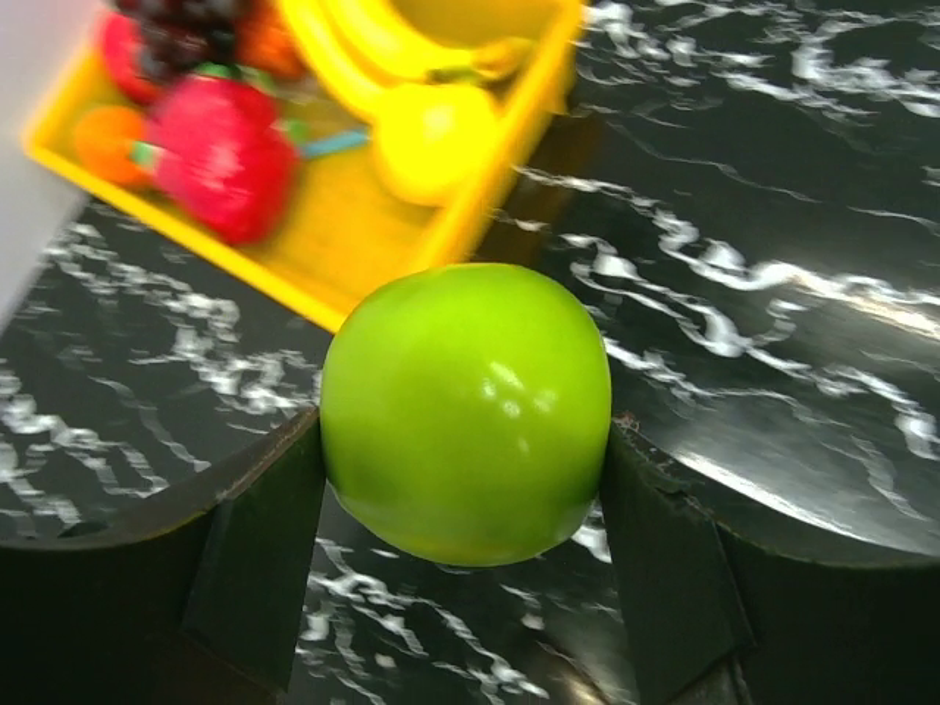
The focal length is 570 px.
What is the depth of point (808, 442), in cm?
29.6
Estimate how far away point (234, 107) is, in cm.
35.8
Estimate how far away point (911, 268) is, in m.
0.30
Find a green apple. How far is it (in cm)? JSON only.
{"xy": [464, 403], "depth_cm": 11.9}
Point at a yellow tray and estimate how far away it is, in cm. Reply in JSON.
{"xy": [347, 238], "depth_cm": 40.7}
